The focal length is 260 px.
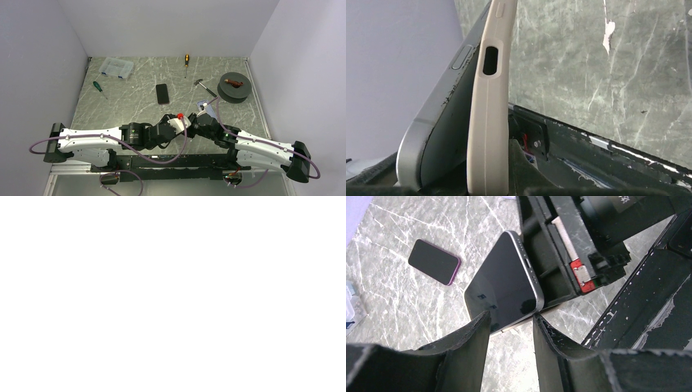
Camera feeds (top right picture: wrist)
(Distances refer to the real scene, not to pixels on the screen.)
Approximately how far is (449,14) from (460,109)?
0.65 m

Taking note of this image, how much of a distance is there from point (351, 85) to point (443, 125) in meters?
0.65

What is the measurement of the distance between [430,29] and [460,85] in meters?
0.64

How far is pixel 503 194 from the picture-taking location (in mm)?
78

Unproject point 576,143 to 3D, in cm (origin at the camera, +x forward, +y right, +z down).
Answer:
(36.4, 8.2, 6.4)

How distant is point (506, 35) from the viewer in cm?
11.1

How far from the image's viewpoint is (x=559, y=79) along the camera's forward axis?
1.190 feet

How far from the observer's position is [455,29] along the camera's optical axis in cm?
70.5

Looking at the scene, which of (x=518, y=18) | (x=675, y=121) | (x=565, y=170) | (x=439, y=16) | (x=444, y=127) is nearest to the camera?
(x=444, y=127)

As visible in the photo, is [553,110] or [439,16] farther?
[439,16]

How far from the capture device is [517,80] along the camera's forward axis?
479 millimetres

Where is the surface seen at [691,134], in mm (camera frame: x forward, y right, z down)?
(218, 146, 31)

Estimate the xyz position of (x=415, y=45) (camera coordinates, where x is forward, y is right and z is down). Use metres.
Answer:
(0.669, -0.273, -0.139)

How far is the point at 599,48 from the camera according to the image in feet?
0.93

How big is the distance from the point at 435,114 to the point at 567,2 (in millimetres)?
259

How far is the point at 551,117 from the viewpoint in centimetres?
41.4

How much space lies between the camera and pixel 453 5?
0.69 m

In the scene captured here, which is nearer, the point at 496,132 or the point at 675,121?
the point at 496,132

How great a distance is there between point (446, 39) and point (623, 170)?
22.52 inches

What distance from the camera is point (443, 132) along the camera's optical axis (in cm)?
9.6

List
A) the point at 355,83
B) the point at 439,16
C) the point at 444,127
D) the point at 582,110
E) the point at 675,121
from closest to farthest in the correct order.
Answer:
the point at 444,127, the point at 675,121, the point at 582,110, the point at 355,83, the point at 439,16

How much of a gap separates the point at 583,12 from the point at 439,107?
23.9 centimetres
